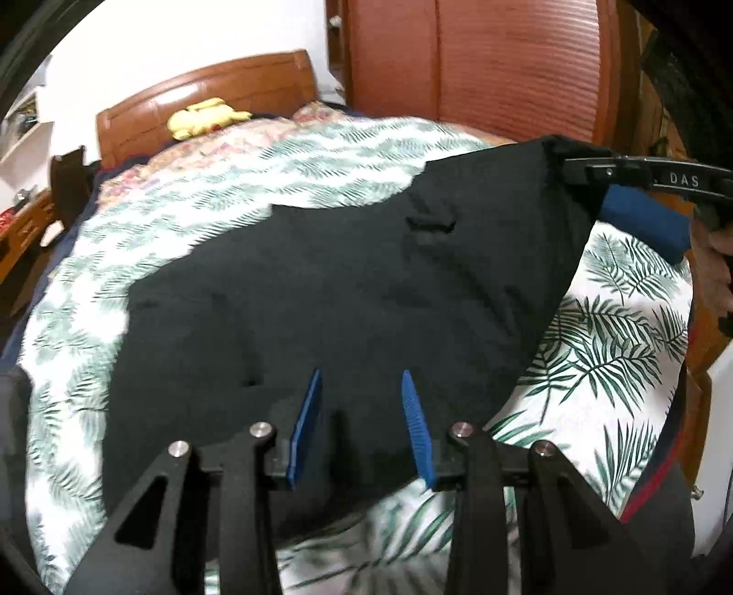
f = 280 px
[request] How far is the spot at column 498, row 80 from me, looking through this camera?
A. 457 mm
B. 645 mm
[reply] B. 645 mm
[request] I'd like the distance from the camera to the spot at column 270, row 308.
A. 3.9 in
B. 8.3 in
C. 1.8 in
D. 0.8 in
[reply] B. 8.3 in
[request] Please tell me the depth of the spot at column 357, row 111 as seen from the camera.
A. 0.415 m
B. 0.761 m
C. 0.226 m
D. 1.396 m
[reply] D. 1.396 m
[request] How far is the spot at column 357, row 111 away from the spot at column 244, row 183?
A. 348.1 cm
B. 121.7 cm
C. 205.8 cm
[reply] B. 121.7 cm
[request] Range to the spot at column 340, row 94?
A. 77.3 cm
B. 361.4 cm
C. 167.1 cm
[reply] C. 167.1 cm
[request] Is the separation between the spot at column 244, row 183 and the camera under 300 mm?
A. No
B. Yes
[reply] A. No
